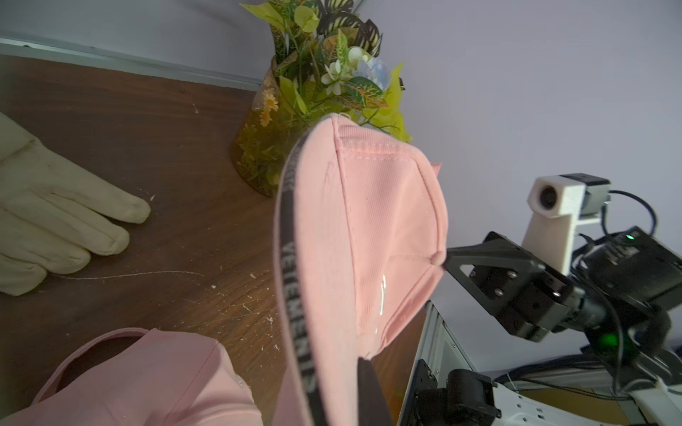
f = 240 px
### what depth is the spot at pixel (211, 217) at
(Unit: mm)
354

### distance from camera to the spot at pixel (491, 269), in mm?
247

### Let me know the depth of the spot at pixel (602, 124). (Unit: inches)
16.8

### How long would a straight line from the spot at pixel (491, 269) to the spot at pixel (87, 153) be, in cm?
47.1

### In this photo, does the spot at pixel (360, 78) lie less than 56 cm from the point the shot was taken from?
yep

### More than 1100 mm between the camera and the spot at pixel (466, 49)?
nope

